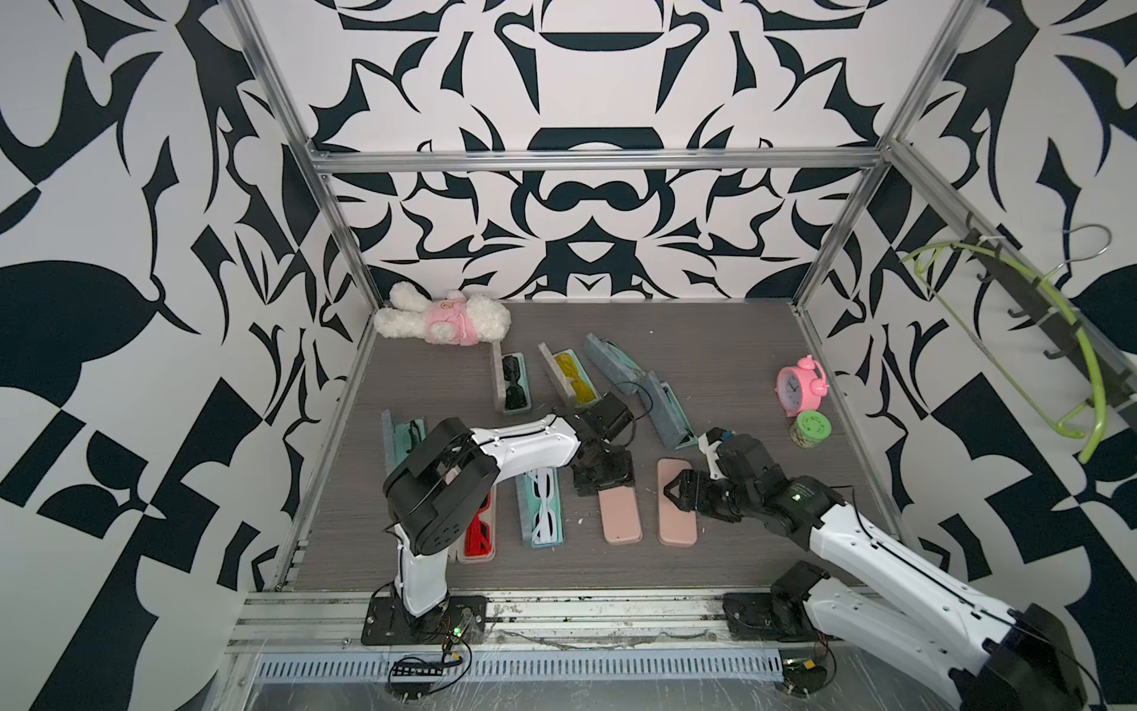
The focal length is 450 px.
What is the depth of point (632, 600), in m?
0.78
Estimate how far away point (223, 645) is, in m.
0.73
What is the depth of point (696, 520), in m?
0.84
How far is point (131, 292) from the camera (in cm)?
57.6
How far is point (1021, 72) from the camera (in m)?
0.67
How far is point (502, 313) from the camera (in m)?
1.09
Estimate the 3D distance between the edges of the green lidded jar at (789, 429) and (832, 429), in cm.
8.5
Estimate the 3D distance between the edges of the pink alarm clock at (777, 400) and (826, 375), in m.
0.12
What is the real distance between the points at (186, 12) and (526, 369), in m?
0.82
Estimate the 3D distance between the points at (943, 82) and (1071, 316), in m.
0.50
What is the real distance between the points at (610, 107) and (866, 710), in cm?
110.3
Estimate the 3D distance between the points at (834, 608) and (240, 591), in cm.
92.2
